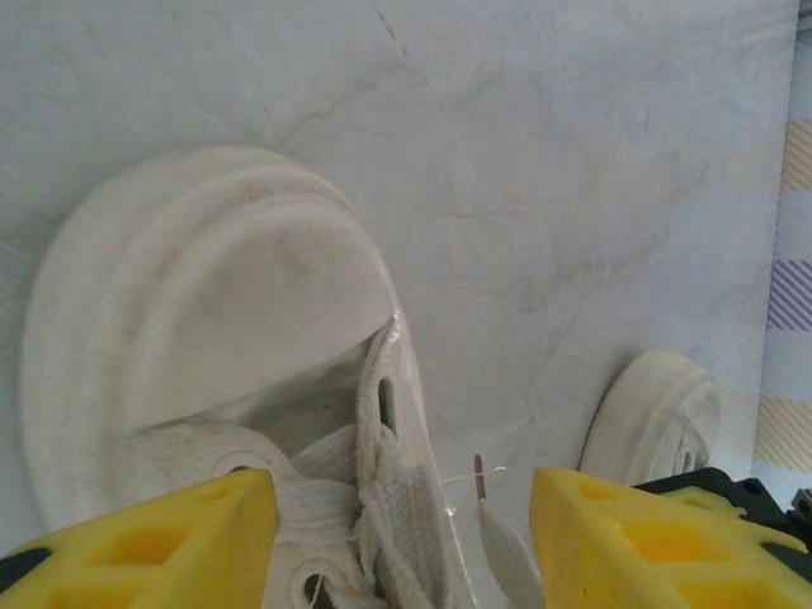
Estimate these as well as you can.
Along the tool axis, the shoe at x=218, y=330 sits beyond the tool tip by 24 millimetres.
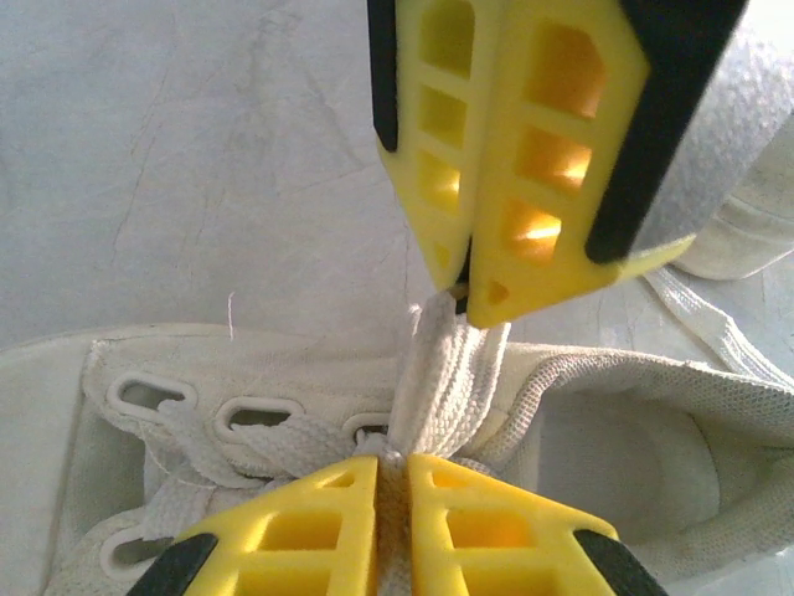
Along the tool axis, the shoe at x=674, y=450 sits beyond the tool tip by 77 millimetres.
